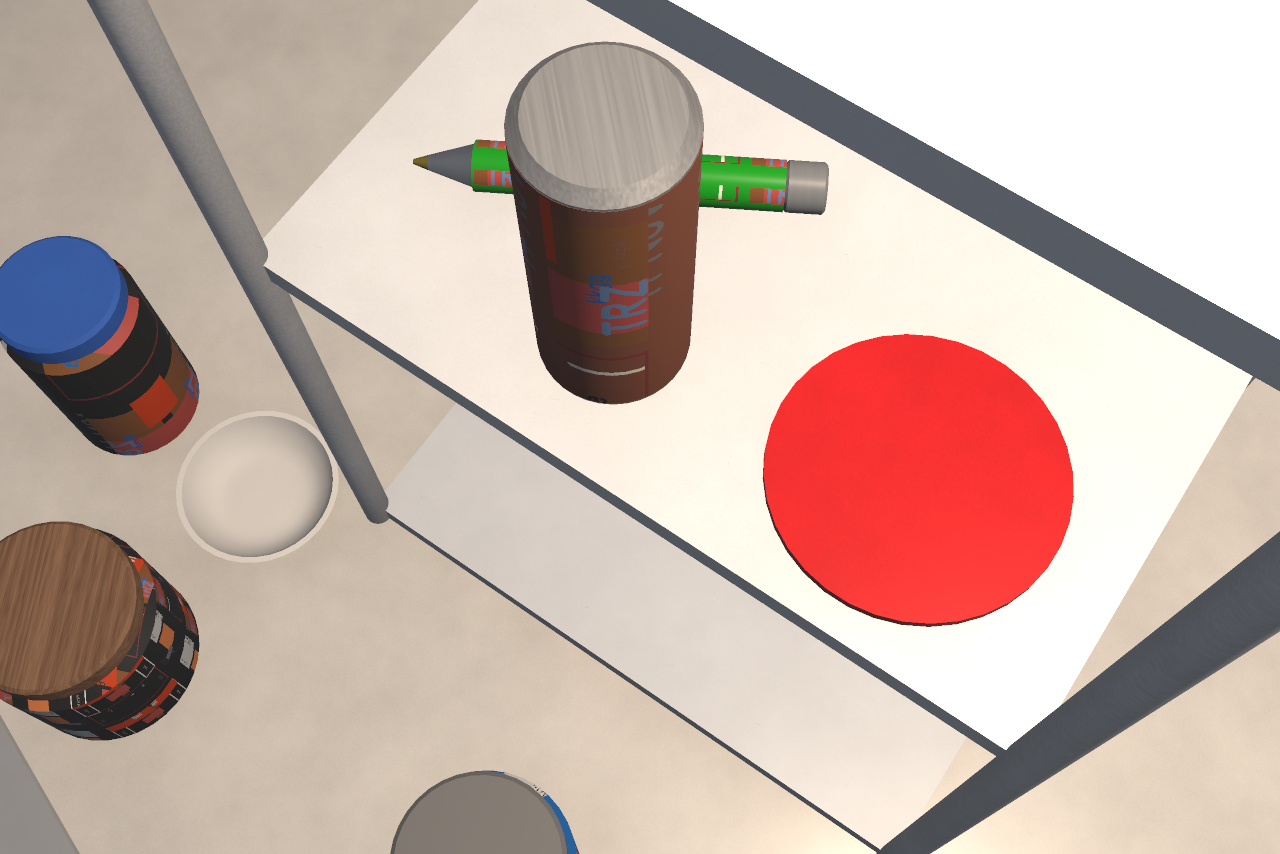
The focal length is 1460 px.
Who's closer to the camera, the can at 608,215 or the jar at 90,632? the can
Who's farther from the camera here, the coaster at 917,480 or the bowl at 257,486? the bowl
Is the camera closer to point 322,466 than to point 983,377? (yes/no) no
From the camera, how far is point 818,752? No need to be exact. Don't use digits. seventy-one centimetres
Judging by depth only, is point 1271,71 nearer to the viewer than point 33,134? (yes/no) yes
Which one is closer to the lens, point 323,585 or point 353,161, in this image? point 353,161
